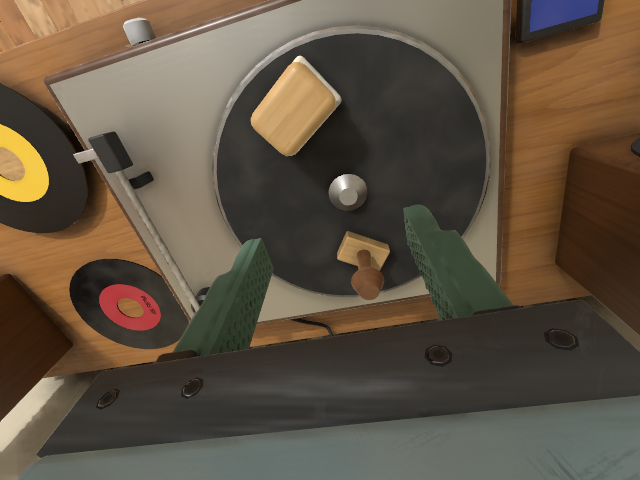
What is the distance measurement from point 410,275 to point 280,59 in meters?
0.231

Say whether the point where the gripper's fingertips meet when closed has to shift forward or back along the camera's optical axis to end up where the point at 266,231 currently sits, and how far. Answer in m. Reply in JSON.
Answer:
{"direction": "forward", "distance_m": 0.145}

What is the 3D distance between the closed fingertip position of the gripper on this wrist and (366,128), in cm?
13.5

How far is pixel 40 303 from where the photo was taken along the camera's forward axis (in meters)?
0.454

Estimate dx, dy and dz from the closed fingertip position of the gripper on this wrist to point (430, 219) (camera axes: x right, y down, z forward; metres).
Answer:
(0.039, -0.009, -0.027)

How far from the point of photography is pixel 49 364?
0.450 metres

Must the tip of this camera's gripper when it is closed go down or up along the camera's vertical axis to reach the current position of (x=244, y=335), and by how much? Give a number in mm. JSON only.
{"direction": "down", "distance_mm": 36}

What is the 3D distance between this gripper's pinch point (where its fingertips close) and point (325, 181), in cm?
12.9

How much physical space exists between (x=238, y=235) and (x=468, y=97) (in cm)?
23.4

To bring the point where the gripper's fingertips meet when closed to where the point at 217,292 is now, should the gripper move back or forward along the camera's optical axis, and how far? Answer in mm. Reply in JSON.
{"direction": "back", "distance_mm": 36}

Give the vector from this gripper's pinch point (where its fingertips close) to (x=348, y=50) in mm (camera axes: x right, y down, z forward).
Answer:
(14, -140, 69)

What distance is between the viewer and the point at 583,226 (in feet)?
1.029

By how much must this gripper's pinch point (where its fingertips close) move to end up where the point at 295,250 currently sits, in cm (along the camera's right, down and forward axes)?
(-3.2, 1.1, 15.4)

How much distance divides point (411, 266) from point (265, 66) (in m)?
0.225

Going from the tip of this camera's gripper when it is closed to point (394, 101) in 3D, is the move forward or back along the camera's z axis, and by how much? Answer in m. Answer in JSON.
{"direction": "forward", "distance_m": 0.084}

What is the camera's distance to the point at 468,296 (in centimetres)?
8.2

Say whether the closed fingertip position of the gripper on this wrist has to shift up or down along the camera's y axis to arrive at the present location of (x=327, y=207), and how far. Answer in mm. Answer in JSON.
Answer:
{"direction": "up", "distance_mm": 31}

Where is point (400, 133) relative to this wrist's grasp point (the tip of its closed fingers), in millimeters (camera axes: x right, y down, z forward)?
(59, -88, 95)

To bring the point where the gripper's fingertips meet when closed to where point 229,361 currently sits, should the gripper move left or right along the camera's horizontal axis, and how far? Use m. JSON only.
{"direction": "left", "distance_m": 0.027}

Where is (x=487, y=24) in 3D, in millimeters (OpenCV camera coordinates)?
(124, -160, 222)
